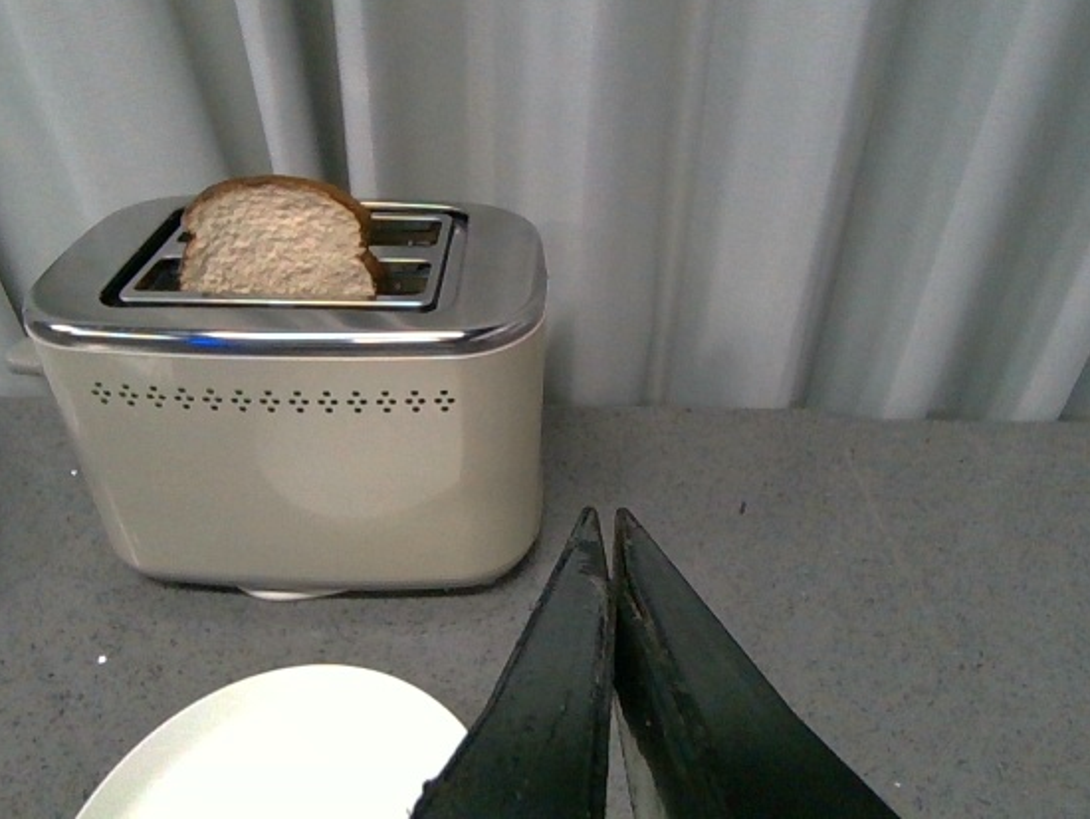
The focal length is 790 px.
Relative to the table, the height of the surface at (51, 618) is 0.0 in.
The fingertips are 11.4 in off the table.
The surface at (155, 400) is 5.8 in above the table.
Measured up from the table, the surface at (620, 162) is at 7.5 in.
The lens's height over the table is 14.2 in.
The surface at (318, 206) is 8.6 in above the table.
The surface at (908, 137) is 8.0 in above the table.
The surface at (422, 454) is 4.5 in above the table.
